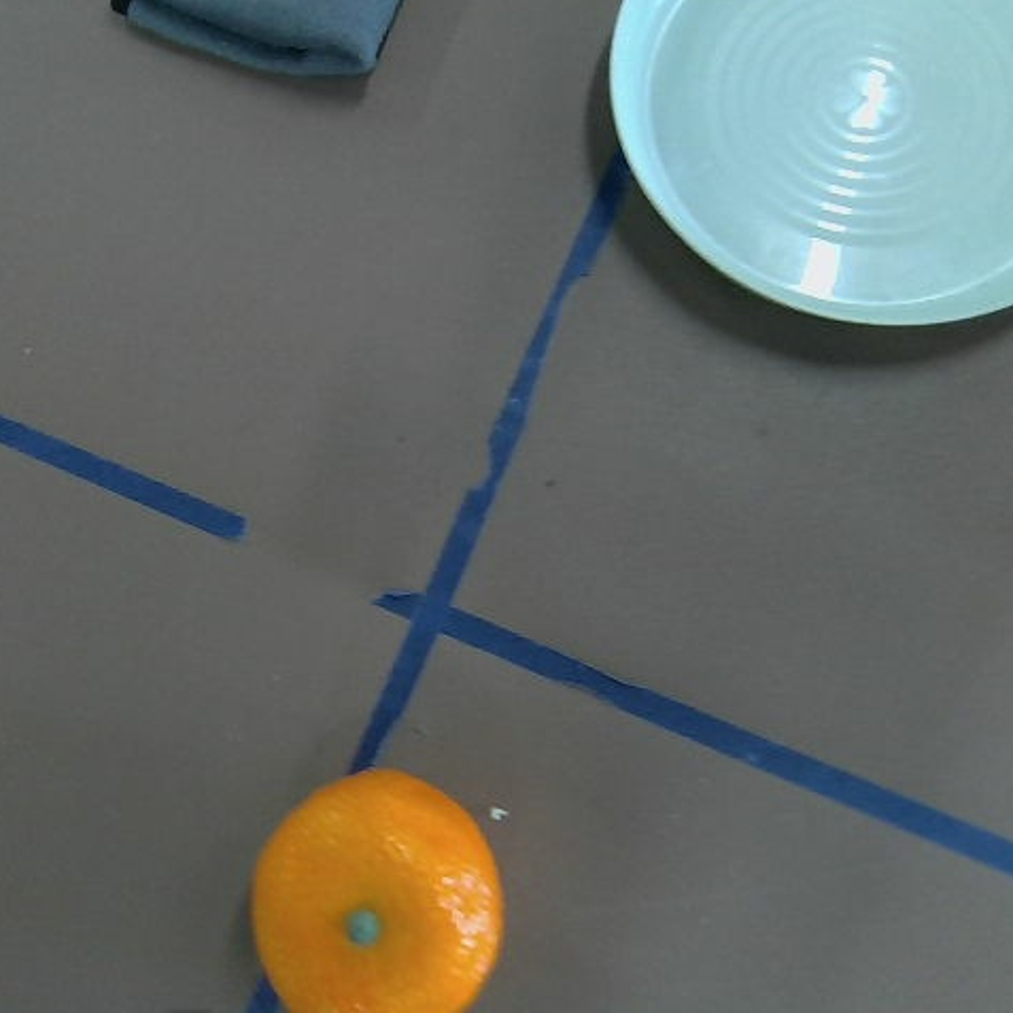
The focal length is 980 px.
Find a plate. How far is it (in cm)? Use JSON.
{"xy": [882, 158], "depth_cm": 34.3}
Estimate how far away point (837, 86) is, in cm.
34.9
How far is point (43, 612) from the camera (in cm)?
34.4
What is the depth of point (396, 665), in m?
0.330
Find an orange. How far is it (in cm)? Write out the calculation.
Location: (376, 895)
Endpoints: (253, 890), (500, 890)
Span in the image = 500 − 253 = 247 px
Real span ≈ 6.8 cm
Distance from the camera = focal length × real span ÷ span in the image = 980 × 6.8 ÷ 247 = 27.0 cm
